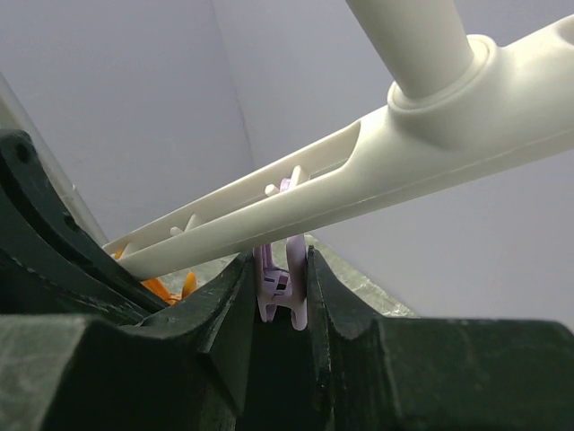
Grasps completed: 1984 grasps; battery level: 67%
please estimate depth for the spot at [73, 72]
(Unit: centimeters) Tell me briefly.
Depth: 53.1 centimeters.
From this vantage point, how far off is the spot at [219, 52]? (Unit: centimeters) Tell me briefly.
65.8 centimeters.
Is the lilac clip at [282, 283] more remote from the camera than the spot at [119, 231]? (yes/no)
No
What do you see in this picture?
Black gripper fingers are around a small lilac plastic piece on a slotted white plastic bar, with an orange piece further along and plain pale walls behind.
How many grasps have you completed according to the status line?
1984 grasps
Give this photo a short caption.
Lilac clip at a white rail
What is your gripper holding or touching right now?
It has a lilac plastic clip between its black fingers.
